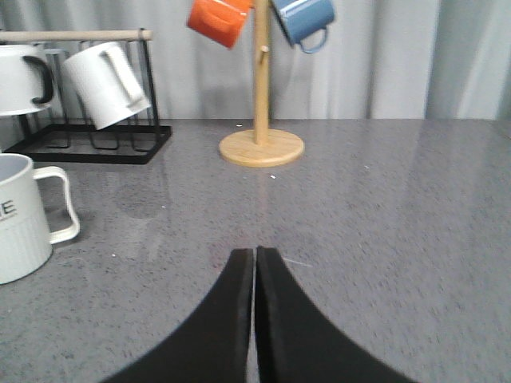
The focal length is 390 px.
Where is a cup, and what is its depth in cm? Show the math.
Position in the image: (100, 72)
Edge pixels: (80, 96), (132, 70)
Apparent size = sqrt((132 - 80)**2 + (96 - 70)**2) = 58 px
Actual size ~ 8.2 cm
Depth = focal length * actual size / apparent size = 390 * 8.2 / 58 = 55.1 cm
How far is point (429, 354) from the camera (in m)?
0.28
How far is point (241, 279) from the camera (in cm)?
9.2
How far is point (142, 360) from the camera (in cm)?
6.2
